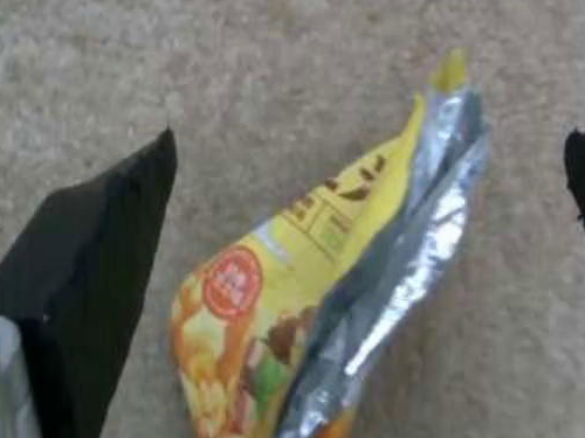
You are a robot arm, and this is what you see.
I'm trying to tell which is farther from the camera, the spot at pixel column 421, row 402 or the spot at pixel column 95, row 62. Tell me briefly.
It would be the spot at pixel column 95, row 62.
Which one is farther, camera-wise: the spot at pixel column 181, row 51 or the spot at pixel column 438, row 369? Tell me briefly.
The spot at pixel column 181, row 51 is the more distant one.
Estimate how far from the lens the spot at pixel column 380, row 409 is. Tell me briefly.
I'd say 6.2 inches.
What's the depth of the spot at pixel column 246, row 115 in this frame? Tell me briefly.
I'd say 7.1 inches.
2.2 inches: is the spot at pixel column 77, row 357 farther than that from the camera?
yes
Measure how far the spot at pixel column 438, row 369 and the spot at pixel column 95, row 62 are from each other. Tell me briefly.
5.1 inches or so.
